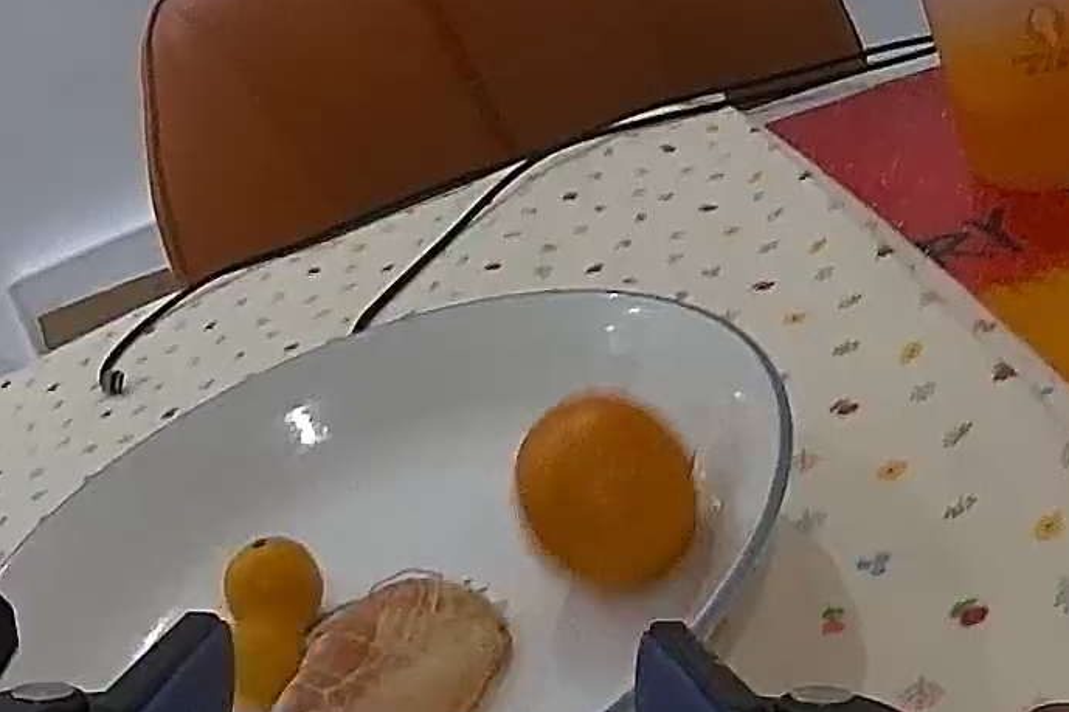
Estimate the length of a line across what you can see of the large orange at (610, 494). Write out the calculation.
Actual size ≈ 3.9 cm
Opposite edges: (545, 560), (675, 430)
Apparent size = sqrt((675 - 545)^2 + (560 - 430)^2) = 184 px
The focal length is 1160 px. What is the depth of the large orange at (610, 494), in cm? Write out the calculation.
Depth = focal length * actual size / apparent size = 1160 * 3.9 / 184 = 24.6 cm
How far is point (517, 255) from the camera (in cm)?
46.7
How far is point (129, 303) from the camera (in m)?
1.783
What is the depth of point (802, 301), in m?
0.343
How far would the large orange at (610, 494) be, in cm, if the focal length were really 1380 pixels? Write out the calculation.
Depth = focal length * actual size / apparent size = 1380 * 3.9 / 184 = 29.2 cm
